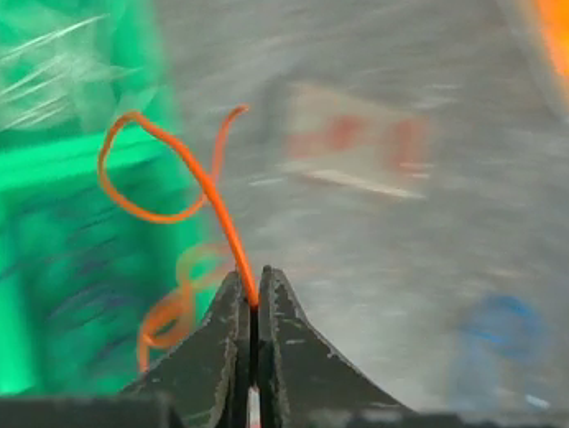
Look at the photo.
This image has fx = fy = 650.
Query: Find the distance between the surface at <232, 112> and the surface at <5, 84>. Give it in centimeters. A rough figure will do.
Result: 16 cm.
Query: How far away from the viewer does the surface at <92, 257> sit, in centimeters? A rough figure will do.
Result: 42 cm.
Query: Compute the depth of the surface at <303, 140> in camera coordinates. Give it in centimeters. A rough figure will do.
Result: 47 cm.
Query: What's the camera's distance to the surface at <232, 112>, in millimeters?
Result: 485 mm.
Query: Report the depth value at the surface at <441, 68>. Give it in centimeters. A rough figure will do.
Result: 55 cm.
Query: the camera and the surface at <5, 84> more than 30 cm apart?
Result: Yep.
